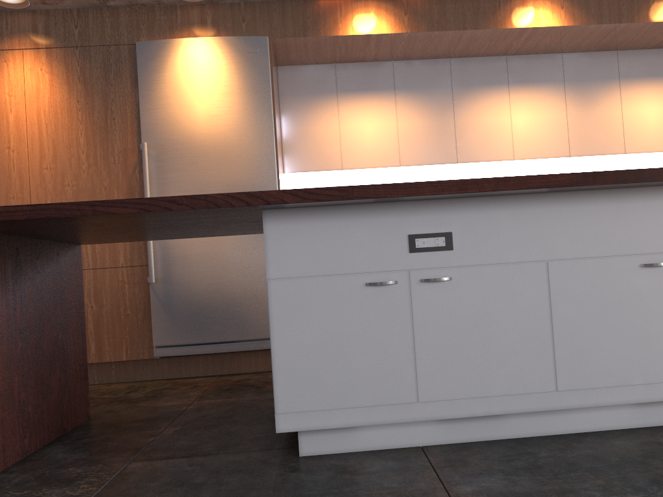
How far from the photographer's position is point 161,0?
13.5ft

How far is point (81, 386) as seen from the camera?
2919mm

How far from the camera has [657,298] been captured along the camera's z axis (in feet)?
7.03

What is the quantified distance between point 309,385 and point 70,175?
2.97 m

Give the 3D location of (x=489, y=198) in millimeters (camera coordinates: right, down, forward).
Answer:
(492, -232, 2119)

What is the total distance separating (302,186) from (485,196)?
3.04 m

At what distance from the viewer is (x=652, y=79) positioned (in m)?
4.94

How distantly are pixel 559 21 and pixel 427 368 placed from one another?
3411 millimetres

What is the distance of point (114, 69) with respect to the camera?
414 cm

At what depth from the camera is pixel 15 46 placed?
162 inches

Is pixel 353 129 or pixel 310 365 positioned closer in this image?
pixel 310 365

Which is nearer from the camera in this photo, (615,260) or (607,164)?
(615,260)

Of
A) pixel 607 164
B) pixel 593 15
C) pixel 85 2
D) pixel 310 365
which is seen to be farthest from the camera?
pixel 607 164

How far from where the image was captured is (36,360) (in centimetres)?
249

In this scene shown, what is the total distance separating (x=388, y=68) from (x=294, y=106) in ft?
2.78

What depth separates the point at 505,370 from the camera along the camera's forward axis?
6.90ft

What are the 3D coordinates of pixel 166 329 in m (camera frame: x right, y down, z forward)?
(-1.34, 0.49, 4.06)

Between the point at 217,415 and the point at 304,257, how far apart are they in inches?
48.6

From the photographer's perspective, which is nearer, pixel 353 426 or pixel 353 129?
pixel 353 426

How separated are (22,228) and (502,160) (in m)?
3.74

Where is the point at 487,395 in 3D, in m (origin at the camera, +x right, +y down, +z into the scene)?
(0.48, 0.49, 2.10)

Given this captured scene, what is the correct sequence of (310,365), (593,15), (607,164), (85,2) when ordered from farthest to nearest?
(607,164) → (593,15) → (85,2) → (310,365)

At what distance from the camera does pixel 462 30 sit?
14.1 ft
